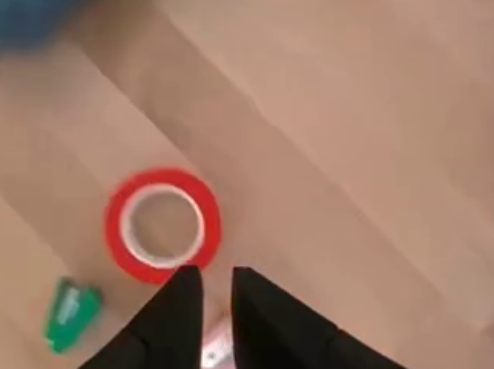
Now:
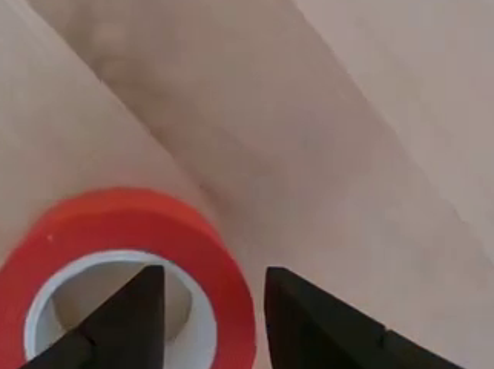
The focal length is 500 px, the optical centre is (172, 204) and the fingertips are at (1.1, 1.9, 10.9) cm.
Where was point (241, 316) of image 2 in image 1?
[218, 231]
